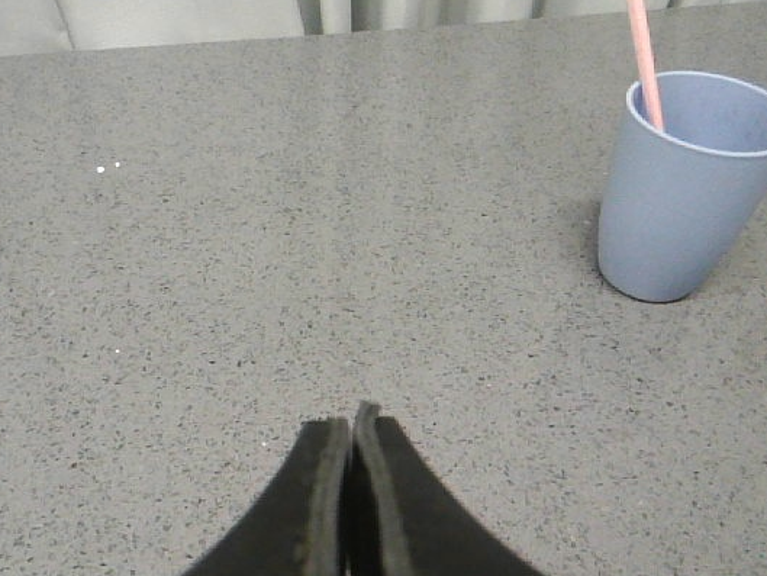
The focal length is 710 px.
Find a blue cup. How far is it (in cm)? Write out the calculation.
Position in the image: (687, 183)
Edges: (616, 144), (745, 222)
Size in pixels = √((745 - 616)² + (222 - 144)²) = 151 px
Actual size ≈ 7.2 cm
Depth = focal length × actual size / size in pixels = 710 × 7.2 / 151 = 33.9 cm
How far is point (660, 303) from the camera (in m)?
0.396
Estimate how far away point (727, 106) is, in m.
0.368
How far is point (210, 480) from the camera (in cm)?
31.4
